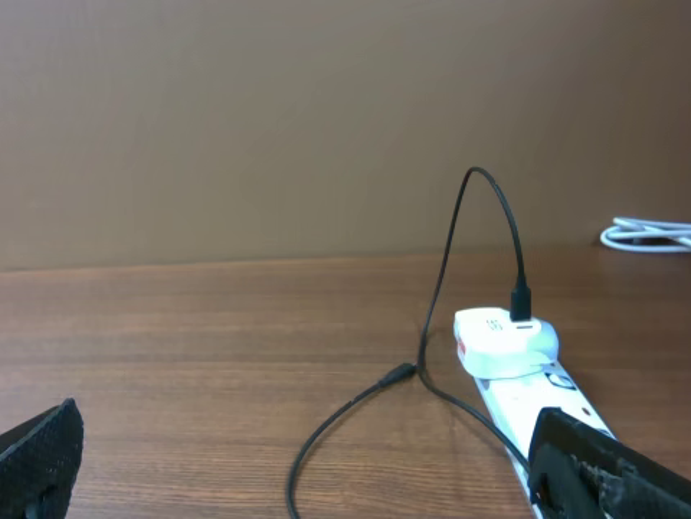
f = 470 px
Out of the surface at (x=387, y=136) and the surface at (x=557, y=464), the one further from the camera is the surface at (x=387, y=136).
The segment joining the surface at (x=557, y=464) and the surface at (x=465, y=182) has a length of 20.6 in.
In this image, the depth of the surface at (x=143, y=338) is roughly 18.8 in.
